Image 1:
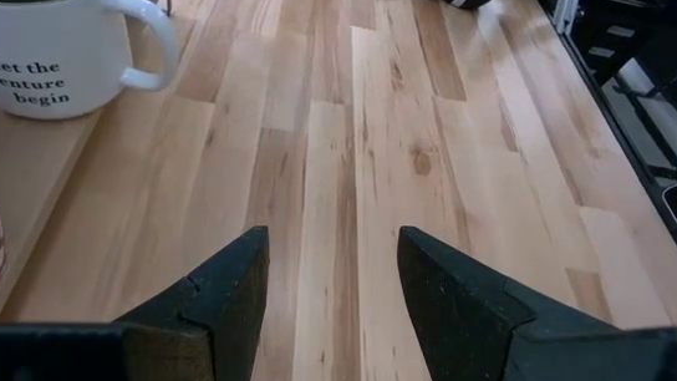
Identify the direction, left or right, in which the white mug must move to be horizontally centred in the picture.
right
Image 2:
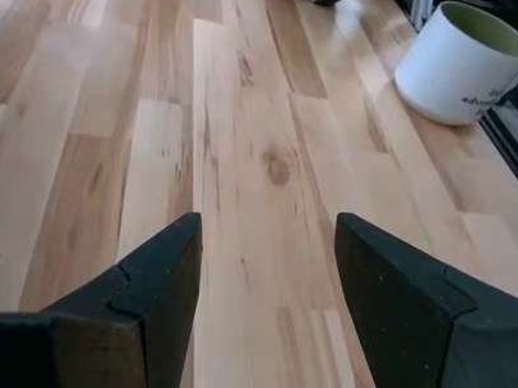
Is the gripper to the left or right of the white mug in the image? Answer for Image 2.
left
